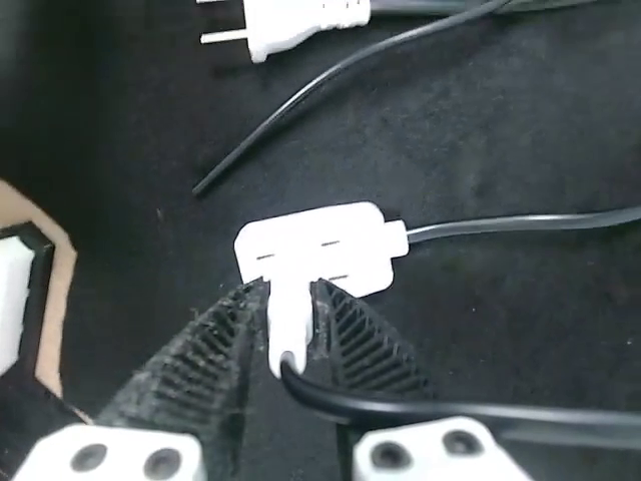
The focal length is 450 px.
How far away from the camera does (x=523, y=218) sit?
0.160m

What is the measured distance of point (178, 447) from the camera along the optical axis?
0.073 meters

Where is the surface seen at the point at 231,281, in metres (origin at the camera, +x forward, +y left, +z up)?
(0.171, 0.031, -0.018)

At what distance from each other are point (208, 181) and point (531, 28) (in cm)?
11.8

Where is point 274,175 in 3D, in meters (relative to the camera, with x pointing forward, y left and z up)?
(0.161, 0.014, 0.020)

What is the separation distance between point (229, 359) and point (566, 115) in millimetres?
133

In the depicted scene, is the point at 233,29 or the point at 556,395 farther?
the point at 556,395

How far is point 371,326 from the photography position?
11.0cm

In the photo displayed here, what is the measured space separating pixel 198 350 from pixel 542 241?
124mm

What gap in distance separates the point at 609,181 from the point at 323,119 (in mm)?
100

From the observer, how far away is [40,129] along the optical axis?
161mm

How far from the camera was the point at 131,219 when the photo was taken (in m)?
0.167

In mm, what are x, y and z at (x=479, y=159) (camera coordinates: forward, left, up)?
(156, -56, 25)

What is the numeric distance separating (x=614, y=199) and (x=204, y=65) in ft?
0.483

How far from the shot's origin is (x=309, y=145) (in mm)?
158

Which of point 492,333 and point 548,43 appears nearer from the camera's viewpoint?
point 548,43

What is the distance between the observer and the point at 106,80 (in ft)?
0.513

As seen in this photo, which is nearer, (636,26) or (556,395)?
(636,26)

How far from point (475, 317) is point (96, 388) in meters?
0.151

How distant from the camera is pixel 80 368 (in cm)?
18.2

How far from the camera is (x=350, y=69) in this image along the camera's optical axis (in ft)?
0.498
